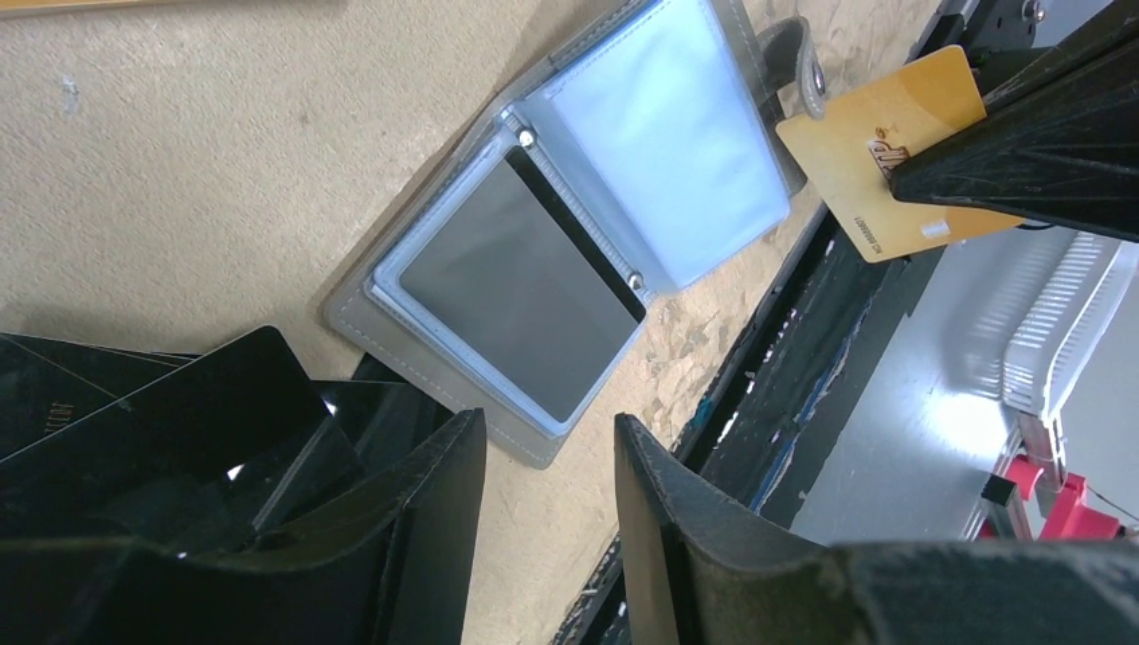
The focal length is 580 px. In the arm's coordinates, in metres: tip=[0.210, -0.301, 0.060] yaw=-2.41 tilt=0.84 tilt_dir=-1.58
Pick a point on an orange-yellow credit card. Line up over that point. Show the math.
Orange-yellow credit card: pixel (891, 117)
Where the gripper would land: (473, 377)
Error right in the picture ≈ 0.113 m
Error up in the picture ≈ 0.080 m
Picture right, in the arm's axes = (cos(yaw), sin(yaw)) = (cos(-2.41), sin(-2.41)) = (-0.744, -0.668)
Picture up, in the arm's axes = (-sin(yaw), cos(yaw)) = (0.668, -0.744)
Move = error right × picture right + error up × picture up = 0.113 × (-0.744, -0.668) + 0.080 × (0.668, -0.744) = (-0.031, -0.135) m
New position = tip + move = (0.210, -0.301) + (-0.031, -0.135) = (0.179, -0.436) m
Length of the move = √((-0.031)² + (-0.135)²) = 0.139 m
Lined up before moving (within 0.02 m)? 0.139 ≥ 0.02, so no
